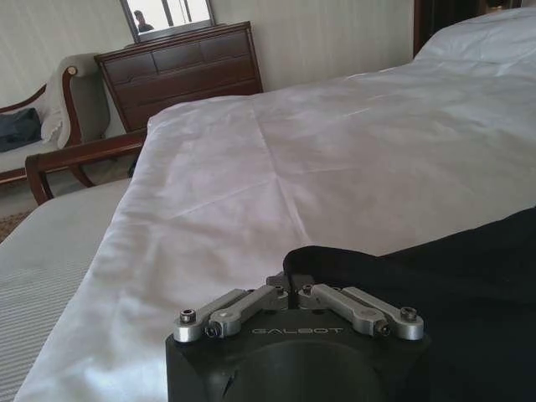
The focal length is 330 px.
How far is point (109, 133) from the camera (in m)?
2.979
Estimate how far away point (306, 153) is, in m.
0.603
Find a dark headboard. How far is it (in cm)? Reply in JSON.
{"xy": [434, 14], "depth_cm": 288.4}
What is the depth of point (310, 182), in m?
0.497
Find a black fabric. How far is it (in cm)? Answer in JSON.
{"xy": [21, 126], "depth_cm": 243.7}
